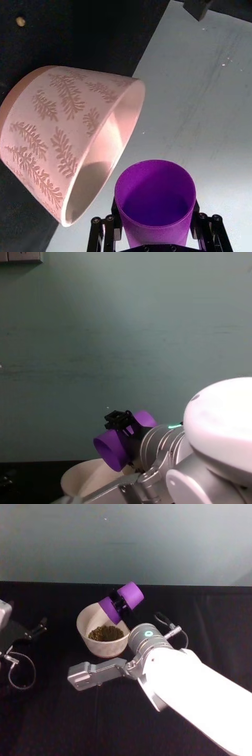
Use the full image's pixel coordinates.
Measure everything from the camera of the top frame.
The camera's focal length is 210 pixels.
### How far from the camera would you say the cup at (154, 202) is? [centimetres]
16.3 centimetres

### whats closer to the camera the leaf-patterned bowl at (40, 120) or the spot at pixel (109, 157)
the leaf-patterned bowl at (40, 120)

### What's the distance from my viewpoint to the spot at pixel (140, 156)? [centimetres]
70.1 centimetres

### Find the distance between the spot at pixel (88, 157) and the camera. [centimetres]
23.5 centimetres

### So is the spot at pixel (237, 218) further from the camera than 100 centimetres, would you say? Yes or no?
no

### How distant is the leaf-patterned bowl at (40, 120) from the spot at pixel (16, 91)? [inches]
1.4 inches

